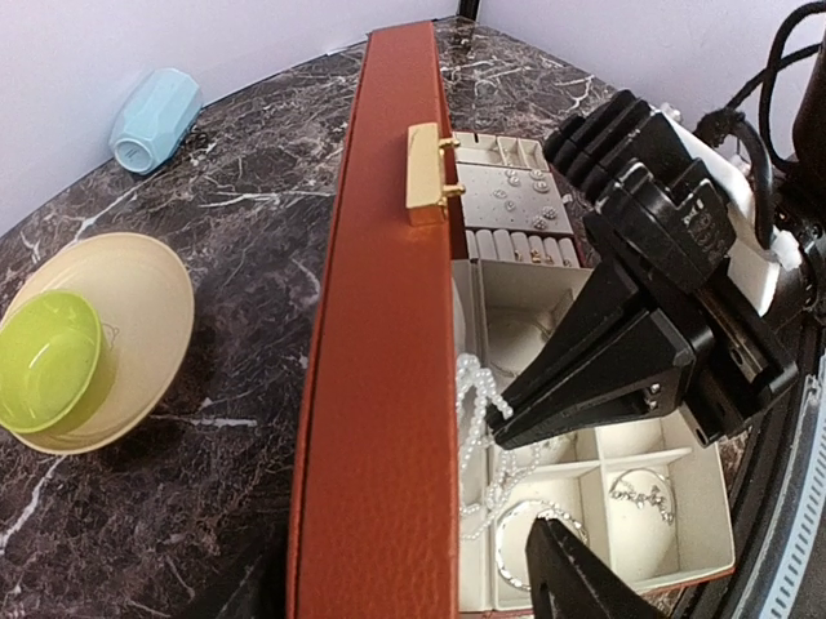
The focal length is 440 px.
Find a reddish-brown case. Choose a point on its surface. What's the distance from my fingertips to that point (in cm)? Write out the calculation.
Where the fingertips would meet: pixel (412, 545), depth ~ 9.2 cm
Reddish-brown case: pixel (374, 535), depth ~ 6.6 cm
Ahead = object depth - fingertip depth = 6.6 - 9.2 = -2.6 cm
Right of the fingertips ~ -0.7 cm
Down from the fingertips ~ -1.7 cm
Total distance = sqrt(ahead**2 + right**2 + down**2) = sqrt((-2.6)**2 + (-0.7)**2 + (-1.7)**2) = 3.2 cm
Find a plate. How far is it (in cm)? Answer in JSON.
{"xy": [130, 276], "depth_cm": 33.0}
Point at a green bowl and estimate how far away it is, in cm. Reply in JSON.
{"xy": [53, 335], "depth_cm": 27.7}
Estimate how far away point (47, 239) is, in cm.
36.0
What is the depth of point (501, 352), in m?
0.32
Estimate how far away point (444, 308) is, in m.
0.09
